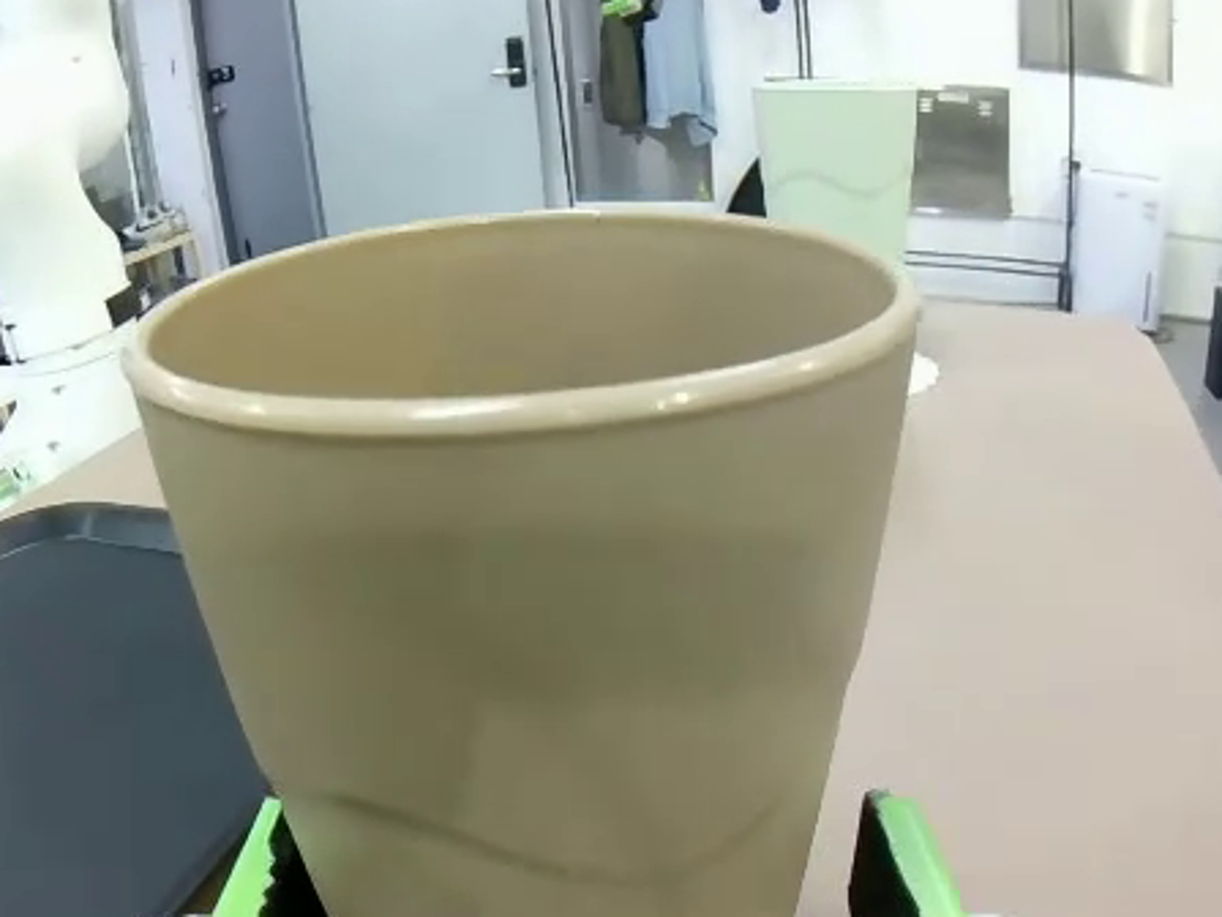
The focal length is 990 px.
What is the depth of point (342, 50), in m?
3.83
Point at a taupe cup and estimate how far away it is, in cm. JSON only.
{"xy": [527, 489], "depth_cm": 6.6}
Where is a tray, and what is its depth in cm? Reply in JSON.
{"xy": [1, 776], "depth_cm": 27.2}
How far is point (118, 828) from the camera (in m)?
0.25
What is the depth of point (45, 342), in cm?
65.8
